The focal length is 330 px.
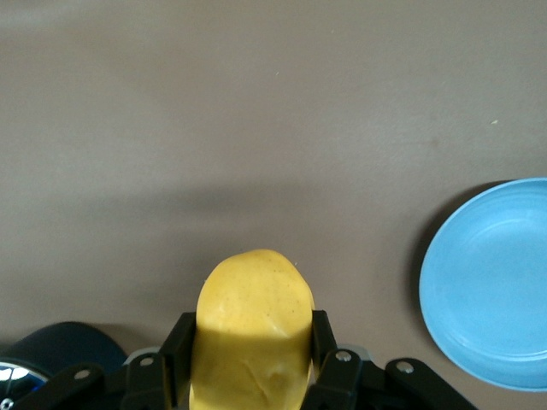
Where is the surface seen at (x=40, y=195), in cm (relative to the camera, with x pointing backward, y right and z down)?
(-36.6, -26.3, -1.3)

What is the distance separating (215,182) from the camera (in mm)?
342

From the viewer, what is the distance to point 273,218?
1.111 feet

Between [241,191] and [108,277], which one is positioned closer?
[241,191]

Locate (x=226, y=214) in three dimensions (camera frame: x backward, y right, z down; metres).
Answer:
(-0.344, -0.051, 0.009)

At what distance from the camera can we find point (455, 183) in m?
0.314

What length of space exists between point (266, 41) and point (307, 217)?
0.178m

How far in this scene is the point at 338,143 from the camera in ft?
1.062

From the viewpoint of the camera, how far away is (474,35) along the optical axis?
300mm

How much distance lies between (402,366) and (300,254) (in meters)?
0.235

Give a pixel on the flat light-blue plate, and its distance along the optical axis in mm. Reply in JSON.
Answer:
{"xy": [491, 281], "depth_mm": 313}

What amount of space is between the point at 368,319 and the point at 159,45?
351 millimetres

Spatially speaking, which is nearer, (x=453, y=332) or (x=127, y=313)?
(x=453, y=332)

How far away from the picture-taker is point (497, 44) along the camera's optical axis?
0.298 m

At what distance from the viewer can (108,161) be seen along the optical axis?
0.353m

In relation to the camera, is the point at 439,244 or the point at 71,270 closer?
the point at 439,244

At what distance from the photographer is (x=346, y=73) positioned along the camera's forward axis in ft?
1.037

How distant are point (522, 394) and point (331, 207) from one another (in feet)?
0.874
